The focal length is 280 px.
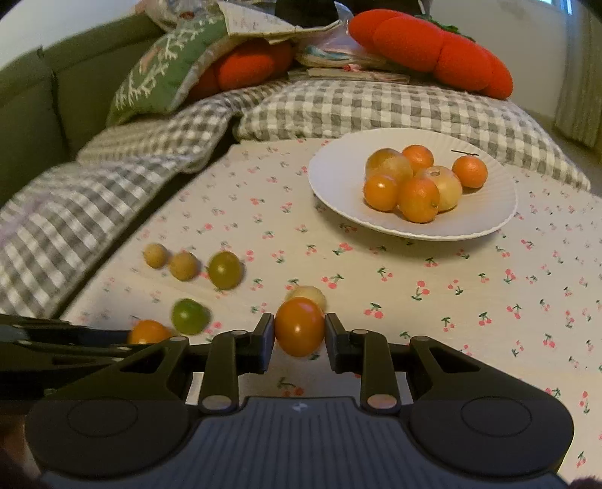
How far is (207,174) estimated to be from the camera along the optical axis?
379mm

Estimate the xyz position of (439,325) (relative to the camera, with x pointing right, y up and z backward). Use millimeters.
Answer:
(98, -49, -173)

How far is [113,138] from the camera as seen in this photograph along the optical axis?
1.687 feet

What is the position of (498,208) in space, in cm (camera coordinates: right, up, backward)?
(17.4, 4.1, -19.6)

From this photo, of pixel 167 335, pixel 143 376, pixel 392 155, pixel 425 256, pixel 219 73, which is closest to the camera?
pixel 143 376

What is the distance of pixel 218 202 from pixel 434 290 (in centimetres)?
25.3

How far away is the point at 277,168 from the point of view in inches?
14.01

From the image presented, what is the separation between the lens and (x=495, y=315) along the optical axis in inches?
6.60

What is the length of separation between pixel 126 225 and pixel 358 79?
1.514 feet

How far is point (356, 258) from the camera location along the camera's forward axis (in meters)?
0.23

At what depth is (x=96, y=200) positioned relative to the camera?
285 millimetres

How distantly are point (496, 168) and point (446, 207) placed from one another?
0.298 ft

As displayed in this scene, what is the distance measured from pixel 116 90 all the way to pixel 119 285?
73.0 cm

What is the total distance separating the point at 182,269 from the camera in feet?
0.75

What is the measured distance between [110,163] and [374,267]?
1.371 ft

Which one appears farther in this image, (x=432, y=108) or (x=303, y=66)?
(x=303, y=66)

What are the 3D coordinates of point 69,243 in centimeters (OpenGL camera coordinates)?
(-26.7, 1.5, -24.7)

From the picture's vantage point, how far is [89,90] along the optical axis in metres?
0.54

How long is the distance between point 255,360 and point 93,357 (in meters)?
0.08

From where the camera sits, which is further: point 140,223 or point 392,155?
point 140,223

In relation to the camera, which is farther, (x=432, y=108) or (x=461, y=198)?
(x=432, y=108)

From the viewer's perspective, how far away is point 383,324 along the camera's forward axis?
0.601 ft

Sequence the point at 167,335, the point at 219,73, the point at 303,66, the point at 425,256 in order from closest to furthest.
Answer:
the point at 167,335 < the point at 425,256 < the point at 219,73 < the point at 303,66
